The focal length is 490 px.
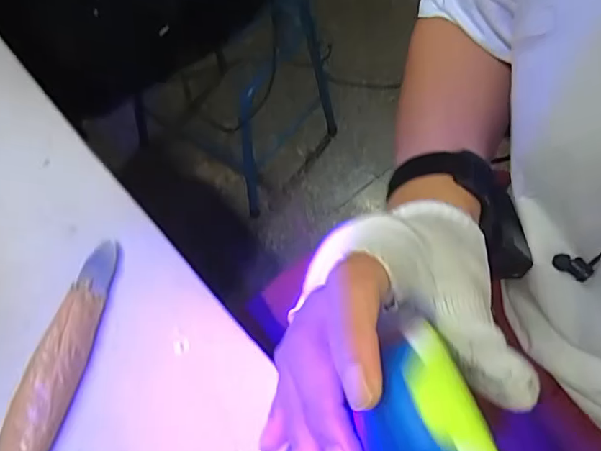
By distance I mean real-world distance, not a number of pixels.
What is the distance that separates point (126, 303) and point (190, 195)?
34.03 inches

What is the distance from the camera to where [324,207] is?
1233mm

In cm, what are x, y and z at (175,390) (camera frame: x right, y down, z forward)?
(-8.3, 11.1, 34.9)

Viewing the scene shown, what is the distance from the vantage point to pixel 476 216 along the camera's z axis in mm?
308

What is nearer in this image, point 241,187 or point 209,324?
point 209,324

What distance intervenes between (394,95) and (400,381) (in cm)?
133.6

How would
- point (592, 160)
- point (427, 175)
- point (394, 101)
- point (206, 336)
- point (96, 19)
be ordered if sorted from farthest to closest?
point (394, 101) > point (96, 19) > point (206, 336) > point (427, 175) > point (592, 160)

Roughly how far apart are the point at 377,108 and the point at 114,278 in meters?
1.14

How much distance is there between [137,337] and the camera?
1.195 ft

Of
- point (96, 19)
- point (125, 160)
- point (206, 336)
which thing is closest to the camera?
point (206, 336)

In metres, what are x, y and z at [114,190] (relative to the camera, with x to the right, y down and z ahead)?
(-0.151, -0.030, 0.424)

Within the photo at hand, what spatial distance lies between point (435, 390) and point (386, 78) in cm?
136.1

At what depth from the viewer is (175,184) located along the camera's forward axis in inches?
48.40

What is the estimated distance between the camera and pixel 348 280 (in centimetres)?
18.5

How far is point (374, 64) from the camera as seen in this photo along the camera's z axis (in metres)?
1.41

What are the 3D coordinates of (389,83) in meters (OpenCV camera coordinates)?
(0.266, -0.424, 1.420)

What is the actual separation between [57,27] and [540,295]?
2.264ft

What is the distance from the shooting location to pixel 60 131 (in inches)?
17.80

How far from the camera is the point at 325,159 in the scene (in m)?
1.33

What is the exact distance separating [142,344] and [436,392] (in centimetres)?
25.0

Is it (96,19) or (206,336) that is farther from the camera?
(96,19)

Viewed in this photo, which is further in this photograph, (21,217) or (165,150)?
(165,150)

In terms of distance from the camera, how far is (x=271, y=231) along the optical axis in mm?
1216
